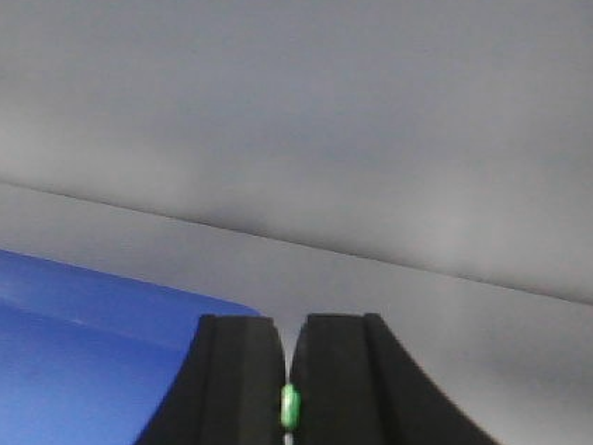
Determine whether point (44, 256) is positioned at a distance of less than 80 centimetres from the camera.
yes
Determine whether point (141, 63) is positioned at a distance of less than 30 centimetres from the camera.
no
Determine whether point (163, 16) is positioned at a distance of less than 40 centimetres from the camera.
no
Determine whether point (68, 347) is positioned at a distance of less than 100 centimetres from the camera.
yes
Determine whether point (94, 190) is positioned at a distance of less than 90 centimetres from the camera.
yes
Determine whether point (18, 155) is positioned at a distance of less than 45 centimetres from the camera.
no
